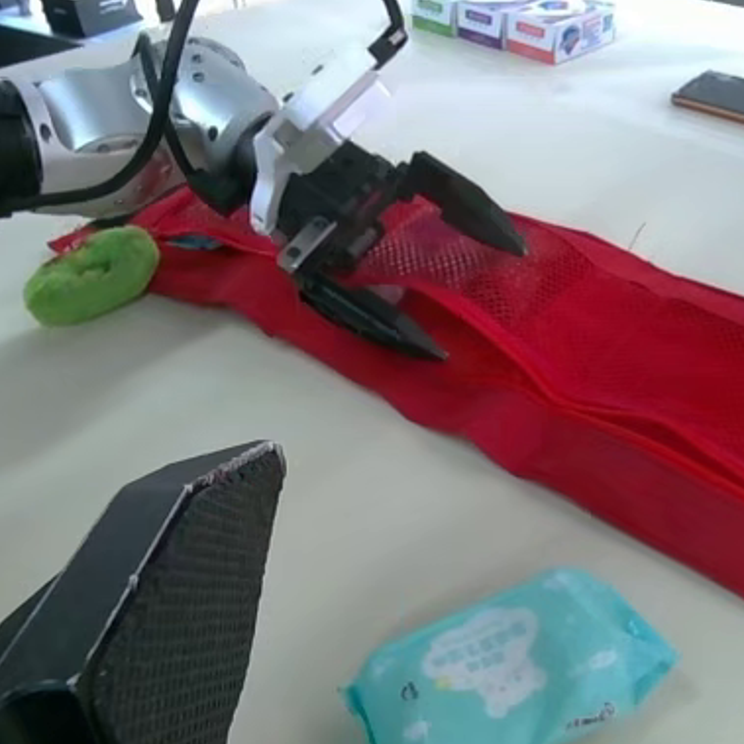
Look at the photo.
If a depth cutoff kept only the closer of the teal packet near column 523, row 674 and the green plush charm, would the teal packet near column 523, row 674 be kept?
Yes
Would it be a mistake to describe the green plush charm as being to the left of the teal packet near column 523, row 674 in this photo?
No
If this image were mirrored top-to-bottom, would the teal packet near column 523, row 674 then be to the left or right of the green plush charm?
Right
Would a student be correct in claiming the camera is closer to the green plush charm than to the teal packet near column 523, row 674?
No
